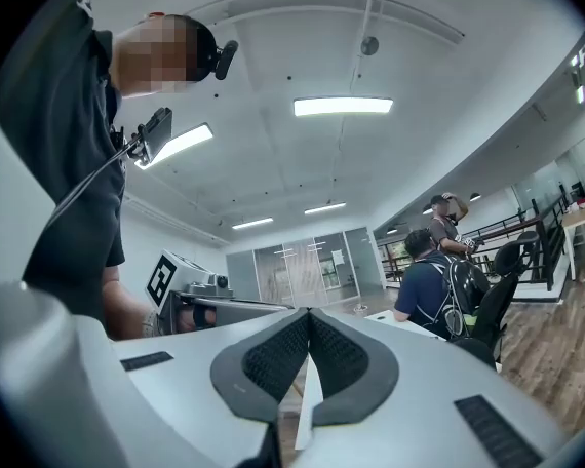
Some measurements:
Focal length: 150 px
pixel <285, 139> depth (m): 2.67
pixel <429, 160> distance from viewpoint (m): 2.00
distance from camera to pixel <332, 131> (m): 2.59
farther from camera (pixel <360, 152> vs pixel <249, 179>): pixel <249, 179>
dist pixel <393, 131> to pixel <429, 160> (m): 1.03
